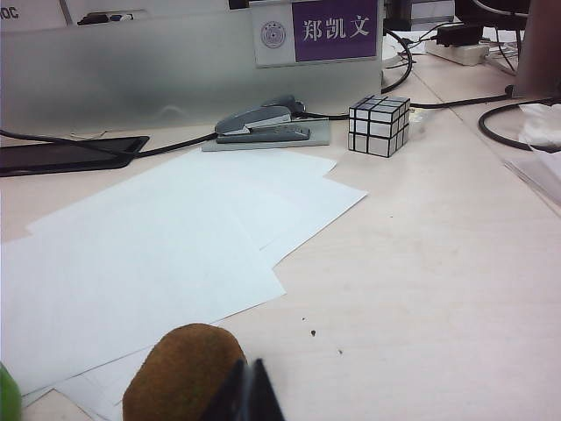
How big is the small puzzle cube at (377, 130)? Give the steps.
Actual size ≈ 7.6 cm
Edge pixels: (377, 154), (379, 95)
Size in pixels = √((379 − 377)² + (154 − 95)²) = 59 px
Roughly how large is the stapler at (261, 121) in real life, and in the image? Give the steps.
Actual size ≈ 15.8 cm
Edge pixels: (217, 124), (321, 119)
Size in pixels = √((321 − 217)² + (124 − 119)²) = 104 px
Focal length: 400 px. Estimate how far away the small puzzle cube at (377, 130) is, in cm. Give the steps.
Depth = focal length × actual size ÷ size in pixels = 400 × 7.6 ÷ 59 = 51.5 cm
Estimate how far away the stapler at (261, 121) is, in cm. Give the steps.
Depth = focal length × actual size ÷ size in pixels = 400 × 15.8 ÷ 104 = 60.8 cm
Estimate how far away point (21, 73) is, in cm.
63.1
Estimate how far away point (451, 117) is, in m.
0.584
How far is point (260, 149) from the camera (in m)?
0.550
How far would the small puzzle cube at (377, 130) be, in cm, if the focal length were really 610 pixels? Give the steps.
Depth = focal length × actual size ÷ size in pixels = 610 × 7.6 ÷ 59 = 78.6 cm
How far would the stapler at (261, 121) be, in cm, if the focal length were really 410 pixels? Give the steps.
Depth = focal length × actual size ÷ size in pixels = 410 × 15.8 ÷ 104 = 62.3 cm
